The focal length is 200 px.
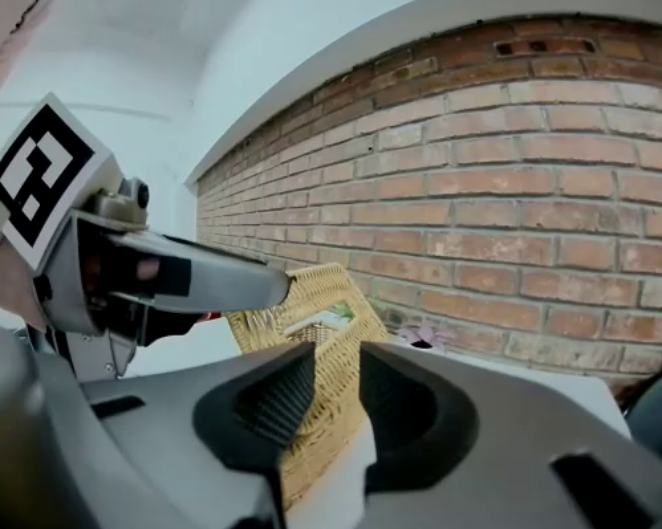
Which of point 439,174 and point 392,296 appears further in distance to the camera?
point 392,296

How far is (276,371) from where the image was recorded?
0.081 m

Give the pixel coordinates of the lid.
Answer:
[312, 305]

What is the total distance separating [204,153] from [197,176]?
23.03 inches

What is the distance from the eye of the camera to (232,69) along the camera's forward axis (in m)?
0.688

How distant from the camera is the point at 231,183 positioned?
101.6cm

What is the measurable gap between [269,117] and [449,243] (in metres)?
0.752

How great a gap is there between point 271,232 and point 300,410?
703 millimetres

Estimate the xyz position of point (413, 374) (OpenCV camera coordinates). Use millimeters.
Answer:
(33, 46, 74)

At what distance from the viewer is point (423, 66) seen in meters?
0.294

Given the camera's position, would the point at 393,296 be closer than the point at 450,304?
No

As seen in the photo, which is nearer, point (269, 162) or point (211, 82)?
point (269, 162)

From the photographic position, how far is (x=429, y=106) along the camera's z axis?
0.313 metres

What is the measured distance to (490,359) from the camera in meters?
0.296

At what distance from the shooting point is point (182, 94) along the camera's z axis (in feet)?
4.570

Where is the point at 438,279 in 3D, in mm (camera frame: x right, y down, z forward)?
(206, 31, 357)

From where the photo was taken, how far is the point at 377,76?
1.220 ft

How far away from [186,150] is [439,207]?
2.171 m
